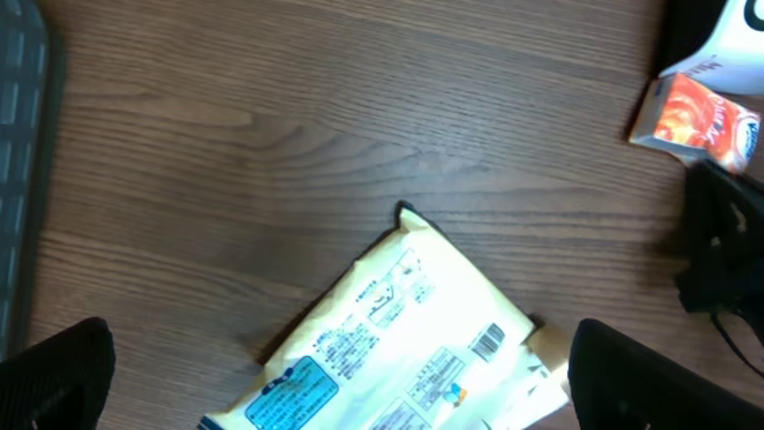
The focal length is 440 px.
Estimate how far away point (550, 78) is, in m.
0.34
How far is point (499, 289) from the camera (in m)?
0.34
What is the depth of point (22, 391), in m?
0.07
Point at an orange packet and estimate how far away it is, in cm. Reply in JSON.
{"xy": [693, 124], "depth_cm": 31.4}
